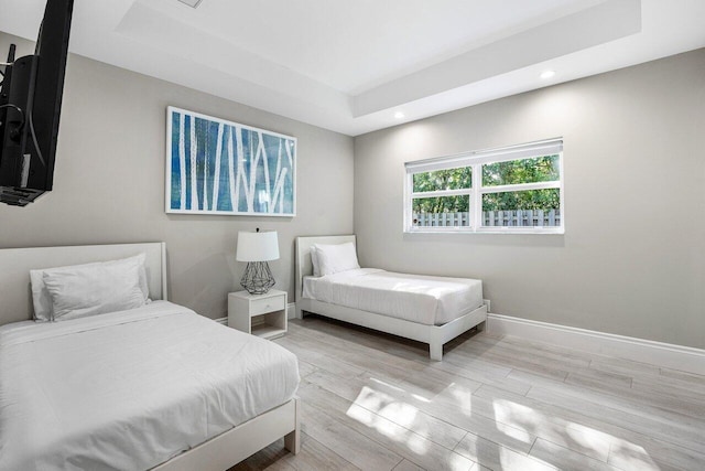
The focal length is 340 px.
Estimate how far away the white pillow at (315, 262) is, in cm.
422.7
